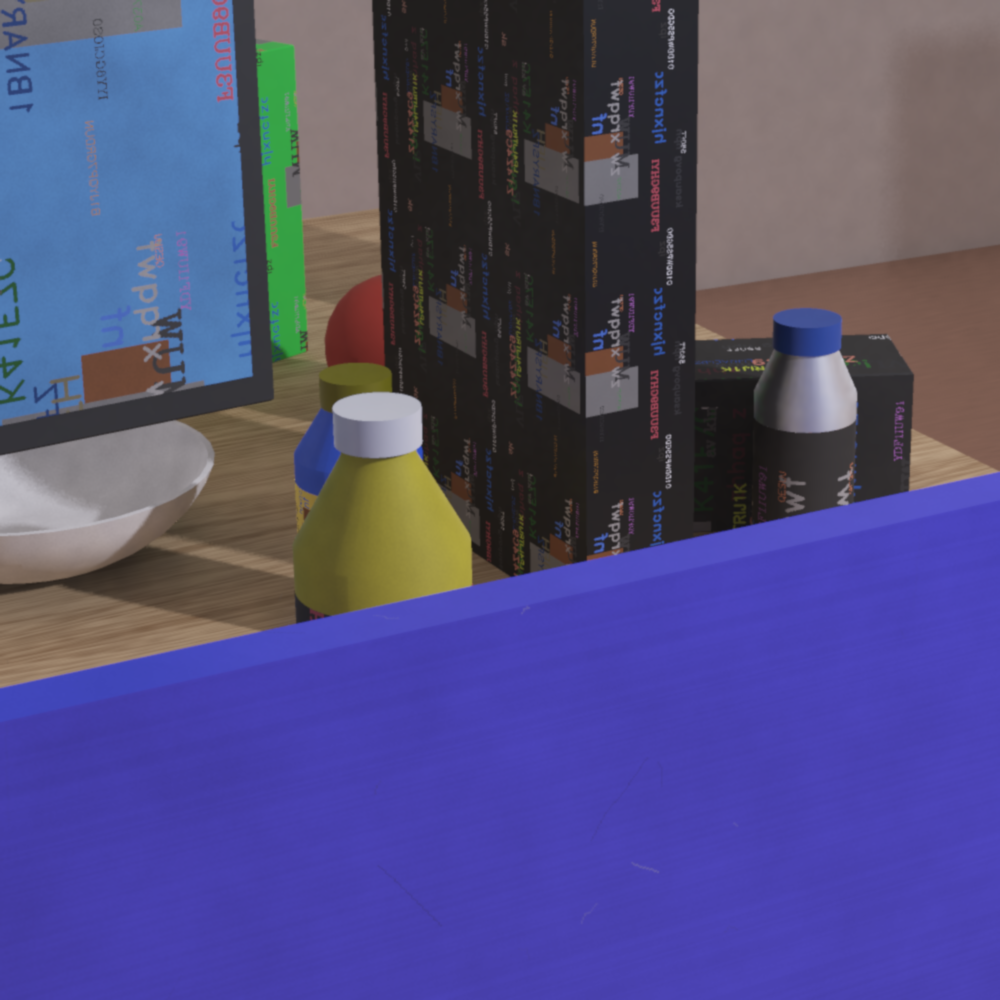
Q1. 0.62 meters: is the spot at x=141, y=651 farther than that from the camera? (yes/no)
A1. yes

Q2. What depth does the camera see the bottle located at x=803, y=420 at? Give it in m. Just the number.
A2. 1.130

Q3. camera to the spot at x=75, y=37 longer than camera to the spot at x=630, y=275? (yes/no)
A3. no

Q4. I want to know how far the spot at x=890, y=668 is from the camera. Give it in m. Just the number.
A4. 0.797

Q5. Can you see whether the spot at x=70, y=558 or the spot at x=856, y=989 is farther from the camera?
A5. spot at x=70, y=558

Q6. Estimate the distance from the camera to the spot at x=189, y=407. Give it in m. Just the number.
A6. 0.984

